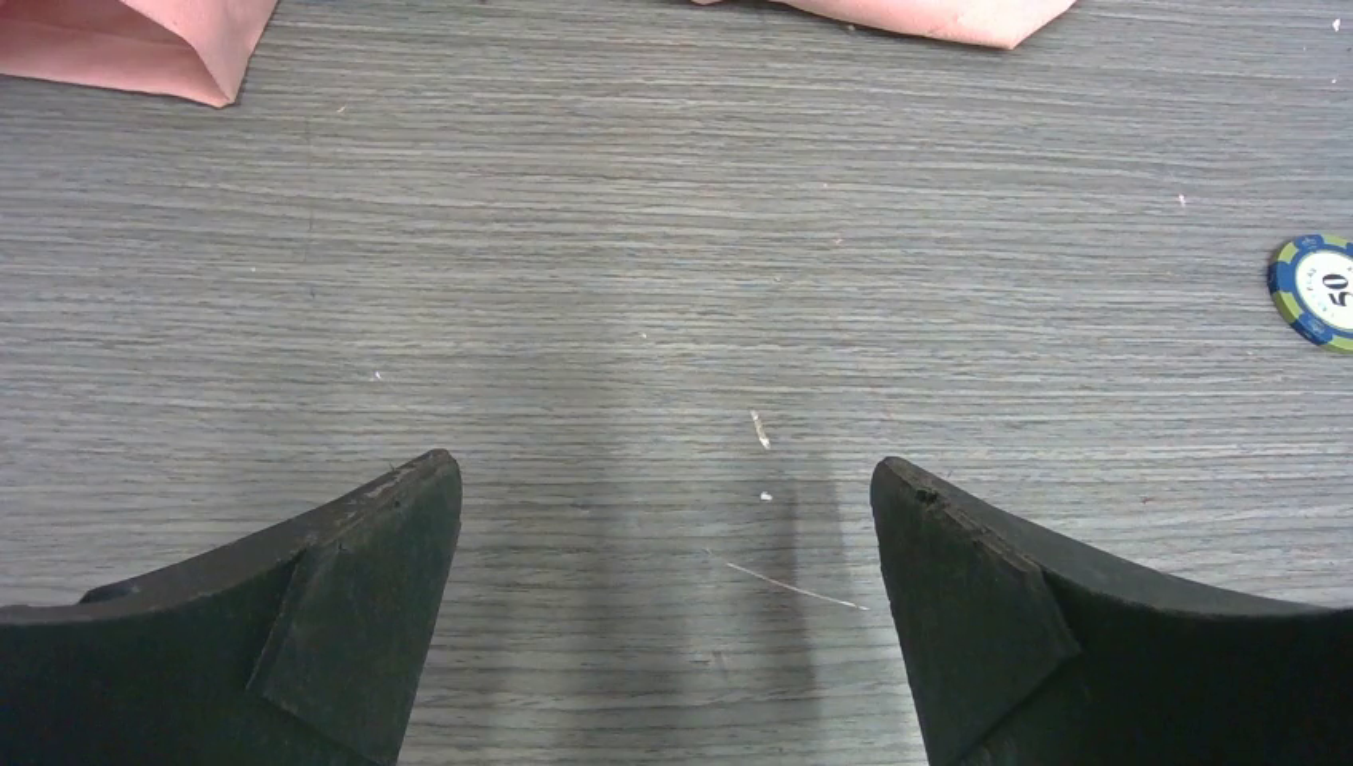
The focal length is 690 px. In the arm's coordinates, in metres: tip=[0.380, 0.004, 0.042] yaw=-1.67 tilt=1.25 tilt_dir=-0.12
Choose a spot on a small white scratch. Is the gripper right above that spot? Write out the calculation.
Small white scratch: pixel (729, 565)
Where the gripper would land: (657, 498)
Error right in the image ≈ 0.019 m
Error up in the image ≈ -0.016 m
Image right, in the arm's axes = (cos(yaw), sin(yaw)) = (cos(-1.67), sin(-1.67)) = (-0.099, -0.995)
Image up, in the arm's axes = (-sin(yaw), cos(yaw)) = (0.995, -0.099)
Move = error right × image right + error up × image up = 0.019 × (-0.099, -0.995) + (-0.016) × (0.995, -0.099) = (-0.018, -0.017) m
Target = tip + move = (0.380, 0.004) + (-0.018, -0.017) = (0.362, -0.013) m
Distance to move = √((-0.018)² + (-0.017)²) = 0.025 m
Lined up (within 0.02 m)? 0.025 ≥ 0.02, so no
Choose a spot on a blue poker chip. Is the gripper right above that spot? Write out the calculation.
Blue poker chip: pixel (1312, 262)
Where the gripper would land: (657, 498)
Error right in the image ≈ 0.203 m
Error up in the image ≈ 0.077 m
Image right, in the arm's axes = (cos(yaw), sin(yaw)) = (cos(-1.67), sin(-1.67)) = (-0.099, -0.995)
Image up, in the arm's axes = (-sin(yaw), cos(yaw)) = (0.995, -0.099)
Move = error right × image right + error up × image up = 0.203 × (-0.099, -0.995) + 0.077 × (0.995, -0.099) = (0.057, -0.210) m
Target = tip + move = (0.380, 0.004) + (0.057, -0.210) = (0.437, -0.206) m
Distance to move = √(0.057² + (-0.210)²) = 0.218 m
Lined up (within 0.02 m)? 0.218 ≥ 0.02, so no
